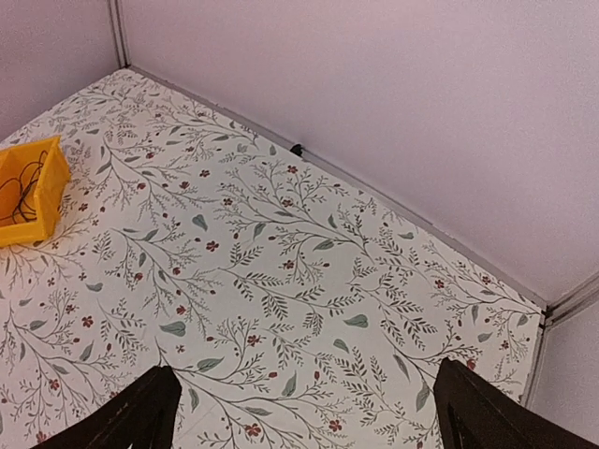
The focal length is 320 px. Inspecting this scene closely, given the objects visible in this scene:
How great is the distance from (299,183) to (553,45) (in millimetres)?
417

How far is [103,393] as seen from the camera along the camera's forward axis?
283 millimetres

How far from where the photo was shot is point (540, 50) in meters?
0.254

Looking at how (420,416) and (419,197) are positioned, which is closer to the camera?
(420,416)

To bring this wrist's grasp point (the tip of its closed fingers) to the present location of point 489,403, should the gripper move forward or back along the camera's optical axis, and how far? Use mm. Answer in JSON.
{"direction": "back", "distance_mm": 30}

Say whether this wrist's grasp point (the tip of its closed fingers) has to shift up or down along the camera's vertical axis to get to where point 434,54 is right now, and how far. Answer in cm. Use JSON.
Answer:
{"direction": "up", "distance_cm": 26.4}

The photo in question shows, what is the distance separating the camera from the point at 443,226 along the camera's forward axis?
50.0 cm

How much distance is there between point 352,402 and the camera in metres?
0.321

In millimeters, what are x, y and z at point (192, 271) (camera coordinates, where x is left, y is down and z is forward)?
(141, 64, 397)

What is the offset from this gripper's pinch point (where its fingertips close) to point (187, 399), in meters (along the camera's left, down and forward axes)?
(0.126, 0.143, 0.207)

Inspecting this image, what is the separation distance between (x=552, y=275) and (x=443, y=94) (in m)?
0.347

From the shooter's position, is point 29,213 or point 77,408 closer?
point 77,408

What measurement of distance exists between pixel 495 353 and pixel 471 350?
0.144 ft

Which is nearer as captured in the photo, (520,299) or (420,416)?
(420,416)

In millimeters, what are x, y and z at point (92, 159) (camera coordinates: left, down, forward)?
(386, -117, 496)

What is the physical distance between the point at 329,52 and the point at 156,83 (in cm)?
46.2

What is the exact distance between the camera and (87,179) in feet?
1.534

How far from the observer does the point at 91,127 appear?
548 mm

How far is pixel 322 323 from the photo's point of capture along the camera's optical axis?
37.8cm

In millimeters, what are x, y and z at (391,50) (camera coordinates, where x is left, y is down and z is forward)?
(-121, -229, 372)

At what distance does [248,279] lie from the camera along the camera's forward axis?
1.318ft

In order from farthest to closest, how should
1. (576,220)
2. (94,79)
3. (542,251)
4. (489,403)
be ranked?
1. (94,79)
2. (542,251)
3. (576,220)
4. (489,403)

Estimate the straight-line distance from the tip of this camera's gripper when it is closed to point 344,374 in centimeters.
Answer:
28.2

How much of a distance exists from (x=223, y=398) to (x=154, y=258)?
8.05 inches

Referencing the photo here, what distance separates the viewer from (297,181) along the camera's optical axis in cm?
51.6

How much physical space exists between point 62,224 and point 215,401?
356 millimetres

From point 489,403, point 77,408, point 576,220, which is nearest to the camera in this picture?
point 489,403
